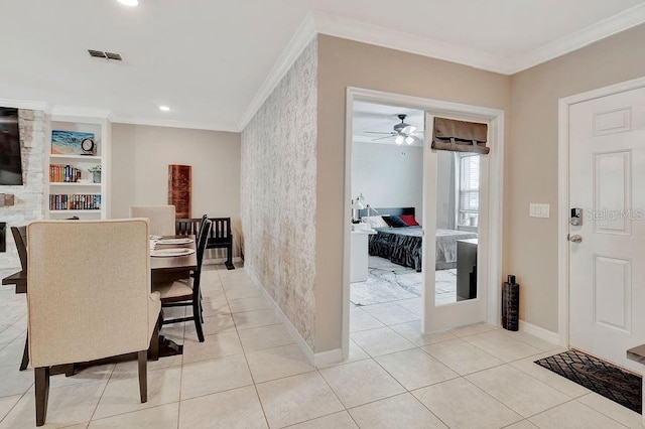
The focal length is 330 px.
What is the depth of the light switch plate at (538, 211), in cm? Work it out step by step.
Edges: (529, 210), (549, 210)
Physical size ≈ 18.1 cm
Size in pixels = 549 - 529 = 20 px
Depth = focal length × physical size / size in pixels = 330 × 18.1 / 20 = 298.7 cm
